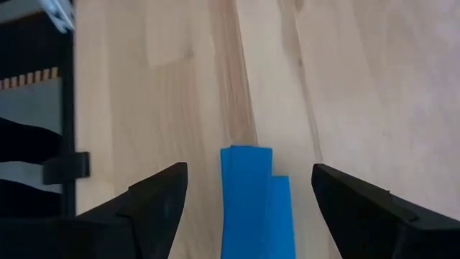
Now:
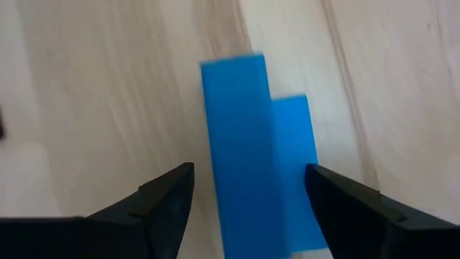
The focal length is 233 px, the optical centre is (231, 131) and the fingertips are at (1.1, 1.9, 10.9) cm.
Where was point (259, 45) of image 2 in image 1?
[263, 138]
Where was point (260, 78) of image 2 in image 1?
[267, 164]
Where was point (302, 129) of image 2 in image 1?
[287, 200]
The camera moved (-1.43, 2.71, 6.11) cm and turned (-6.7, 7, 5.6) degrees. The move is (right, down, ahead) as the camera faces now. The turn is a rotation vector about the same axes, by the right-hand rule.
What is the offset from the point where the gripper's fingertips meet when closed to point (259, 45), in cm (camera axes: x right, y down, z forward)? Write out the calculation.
Match in image 1: (263, 138)
Lens distortion: small
With the camera's turn undone = (263, 138) rotated by (6.7, -7, -5.6) degrees = (234, 109)
Shift in y = 109 - 45 = 64 px
Pixels from centre = 109 - 131 = -22 px
Depth = (focal length × move down - pixels from centre × move ahead) / shift = (233 × 2.71 - (-22) × 6.11) / 64 = (631.43 - (-134.42)) / 64 = 765.85 / 64 = 12.0 cm
Right of the camera = (x - centre x) × depth / focal length = (259 - 231) × 12.0 / 233 = 1.4 cm
Down from the camera = (y - centre y) × depth / focal length = (45 - 131) × 12.0 / 233 = -4.4 cm
Offset = (right, down, depth) - fingertips = (1.4, -4.4, 12.0) - (1.1, 1.9, 10.9) = (0.3, -6.3, 1.1) cm
Between the fingers? no
